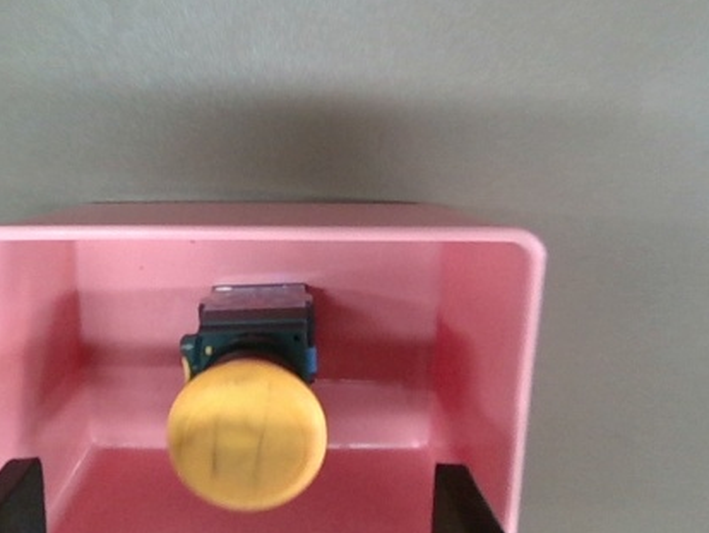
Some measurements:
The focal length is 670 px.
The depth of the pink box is 23 cm.
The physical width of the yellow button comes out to 4 cm.
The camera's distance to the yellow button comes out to 16 cm.
